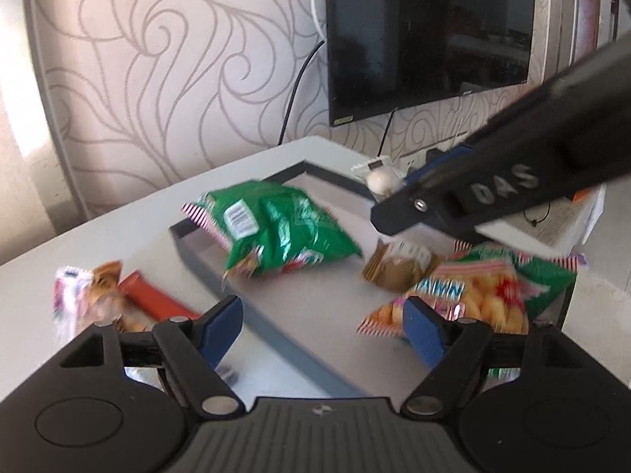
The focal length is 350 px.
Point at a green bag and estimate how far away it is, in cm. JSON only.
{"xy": [268, 226], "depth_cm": 24.6}
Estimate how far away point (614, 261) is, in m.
1.332
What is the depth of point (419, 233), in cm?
31.0
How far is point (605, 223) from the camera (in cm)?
156.8
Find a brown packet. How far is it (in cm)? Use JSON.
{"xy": [397, 264], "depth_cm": 25.6}
